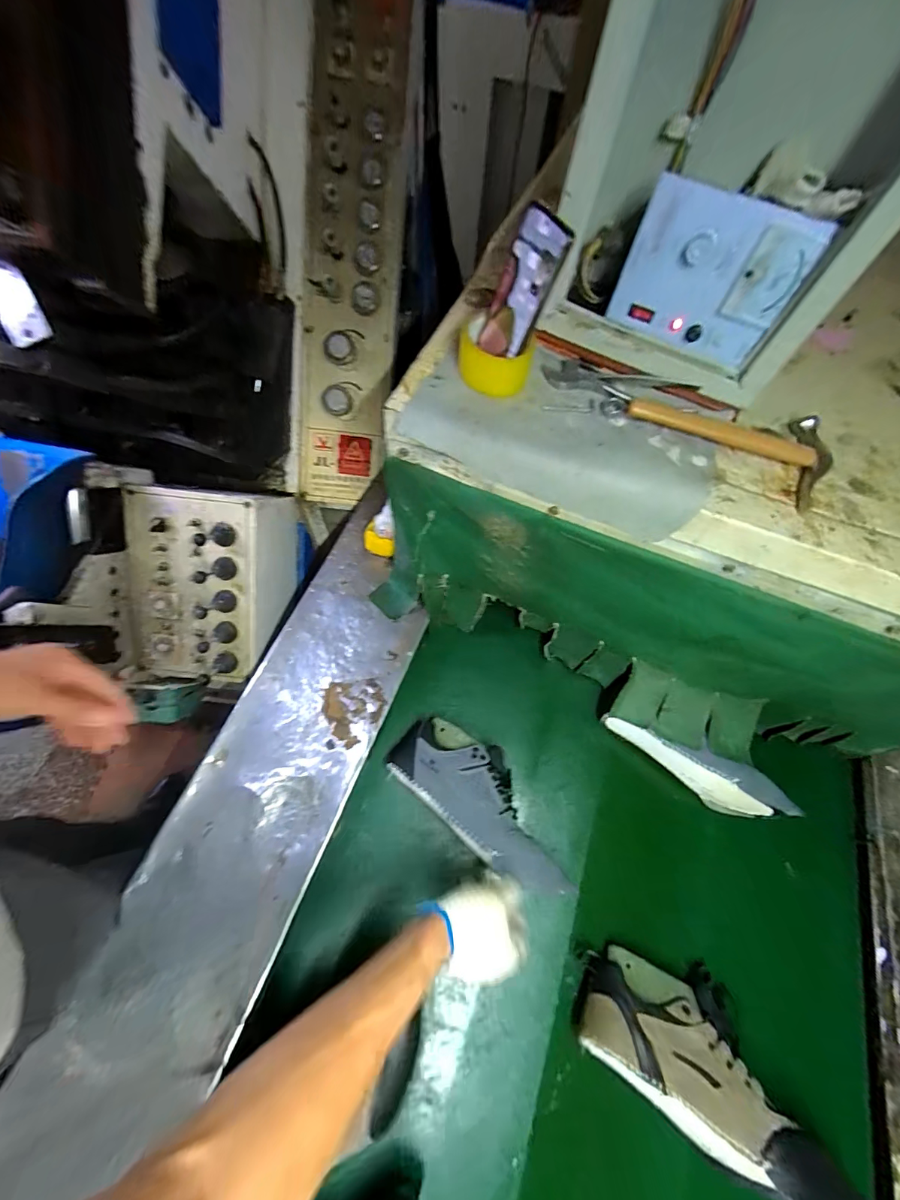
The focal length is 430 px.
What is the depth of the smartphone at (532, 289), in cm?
47.0
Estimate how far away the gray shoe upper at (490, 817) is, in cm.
65.3
